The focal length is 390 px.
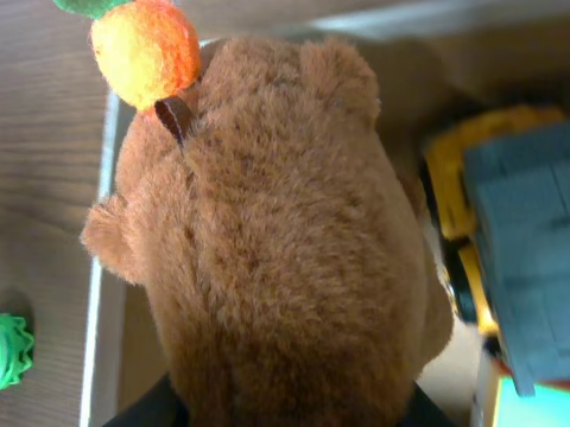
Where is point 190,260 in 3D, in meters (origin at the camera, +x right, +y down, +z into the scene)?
(-0.016, 0.008, 0.067)

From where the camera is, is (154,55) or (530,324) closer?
(154,55)

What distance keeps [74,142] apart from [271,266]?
272 millimetres

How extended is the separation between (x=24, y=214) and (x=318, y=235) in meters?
0.301

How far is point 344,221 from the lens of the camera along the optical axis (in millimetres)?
66

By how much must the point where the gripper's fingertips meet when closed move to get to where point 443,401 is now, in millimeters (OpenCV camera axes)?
(74, 54, 85)

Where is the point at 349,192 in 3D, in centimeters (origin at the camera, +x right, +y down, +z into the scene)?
(1.1, -0.4, 6.8)

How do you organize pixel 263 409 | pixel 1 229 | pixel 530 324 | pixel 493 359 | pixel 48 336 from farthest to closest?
pixel 1 229 → pixel 48 336 → pixel 493 359 → pixel 530 324 → pixel 263 409

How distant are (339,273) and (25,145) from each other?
1.054 feet

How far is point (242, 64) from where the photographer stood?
7.8 centimetres

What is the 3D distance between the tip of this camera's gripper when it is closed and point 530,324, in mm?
80

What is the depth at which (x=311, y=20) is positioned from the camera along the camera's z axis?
23.1 cm

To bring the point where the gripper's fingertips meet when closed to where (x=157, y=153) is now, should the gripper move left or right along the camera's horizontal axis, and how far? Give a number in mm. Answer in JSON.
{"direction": "left", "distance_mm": 25}

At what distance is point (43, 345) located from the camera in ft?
0.873

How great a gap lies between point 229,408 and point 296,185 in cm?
3.8

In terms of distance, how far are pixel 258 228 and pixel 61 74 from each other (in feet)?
1.001

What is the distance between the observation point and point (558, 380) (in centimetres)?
12.3

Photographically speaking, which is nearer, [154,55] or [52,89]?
[154,55]

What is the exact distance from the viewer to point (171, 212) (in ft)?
0.228

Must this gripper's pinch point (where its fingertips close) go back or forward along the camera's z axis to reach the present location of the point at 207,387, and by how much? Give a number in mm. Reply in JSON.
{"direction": "back", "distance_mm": 32}

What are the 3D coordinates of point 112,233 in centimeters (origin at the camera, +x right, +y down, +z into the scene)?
(-3.6, 0.4, 7.9)

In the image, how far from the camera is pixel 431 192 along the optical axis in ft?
0.533

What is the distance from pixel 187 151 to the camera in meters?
0.072

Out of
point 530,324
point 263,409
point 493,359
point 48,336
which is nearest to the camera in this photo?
point 263,409

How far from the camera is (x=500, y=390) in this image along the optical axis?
0.129 meters

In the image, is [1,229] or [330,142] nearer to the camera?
[330,142]

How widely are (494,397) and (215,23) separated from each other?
25.5 centimetres
